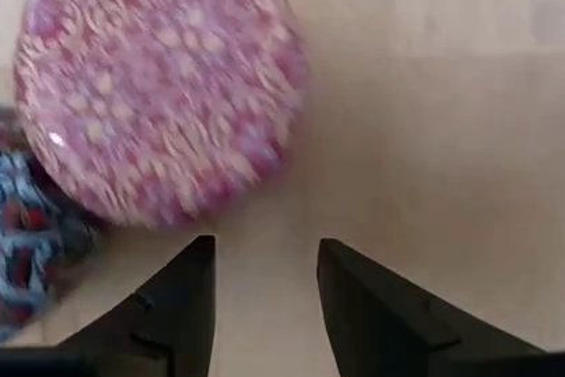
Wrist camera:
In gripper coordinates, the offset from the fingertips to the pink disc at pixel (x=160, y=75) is 2.3 centimeters left, 4.5 centimeters up and 1.1 centimeters back.
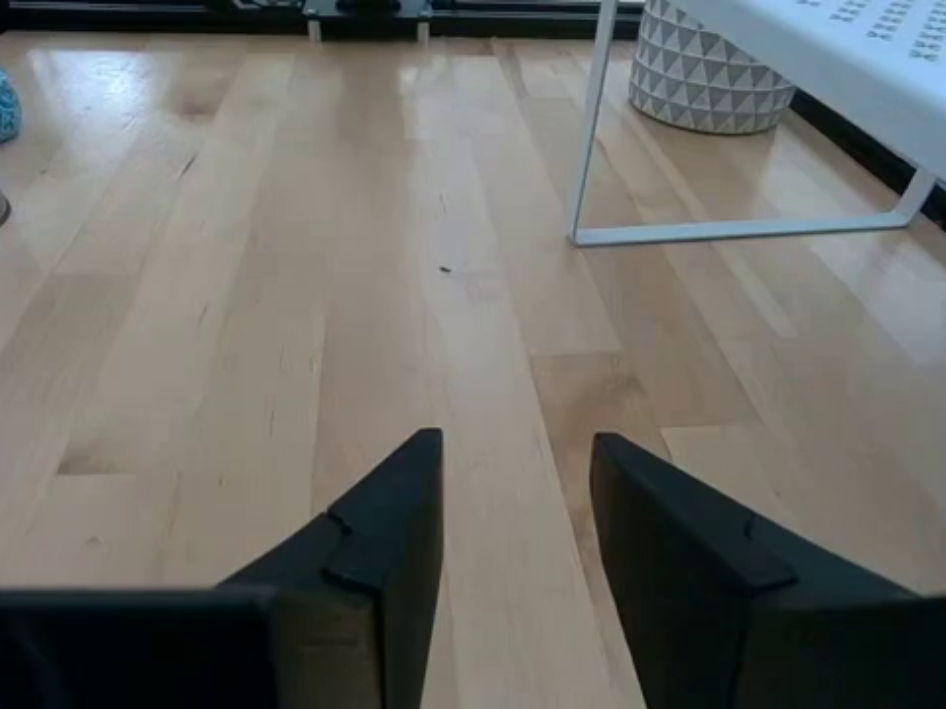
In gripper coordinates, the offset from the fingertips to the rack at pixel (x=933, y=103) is 8.7 centimeters right, 5.8 centimeters up and 4.6 centimeters forward.
